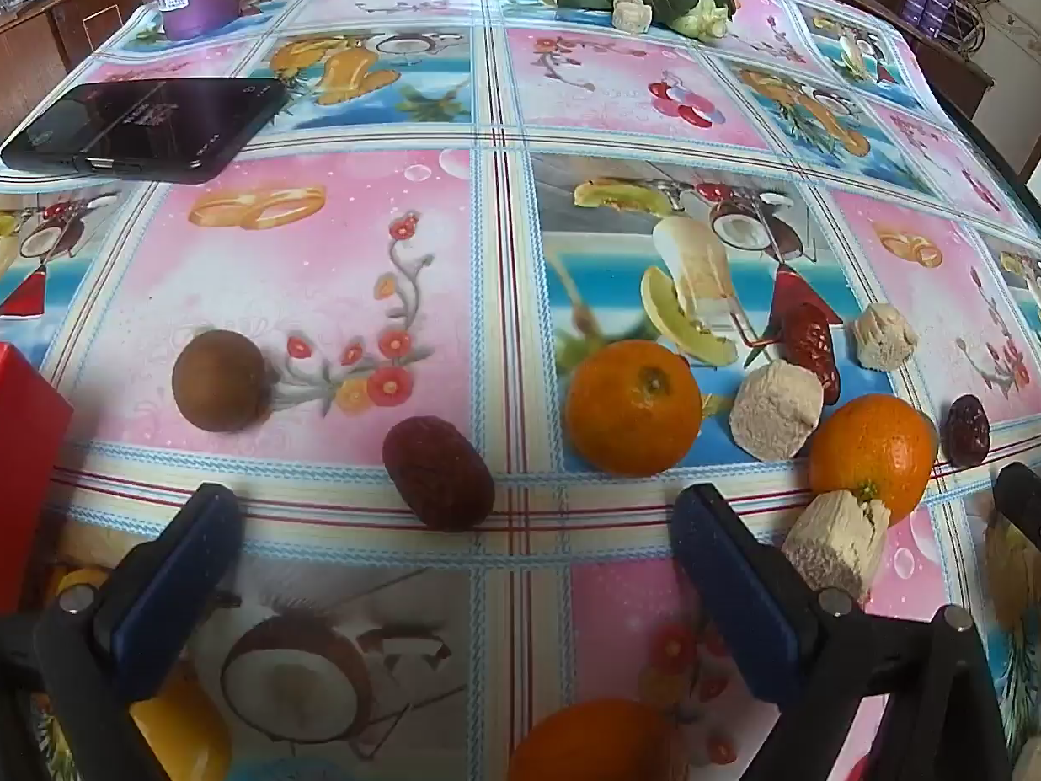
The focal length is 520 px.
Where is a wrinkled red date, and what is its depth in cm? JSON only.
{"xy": [438, 472], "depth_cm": 10.4}
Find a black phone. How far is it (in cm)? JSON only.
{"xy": [147, 139], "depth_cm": 19.2}
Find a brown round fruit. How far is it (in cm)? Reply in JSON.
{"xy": [221, 381], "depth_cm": 11.4}
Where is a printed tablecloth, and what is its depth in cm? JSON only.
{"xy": [328, 265], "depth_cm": 15.7}
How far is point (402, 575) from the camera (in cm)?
10.4
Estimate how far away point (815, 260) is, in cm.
16.3
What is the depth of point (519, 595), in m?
0.101
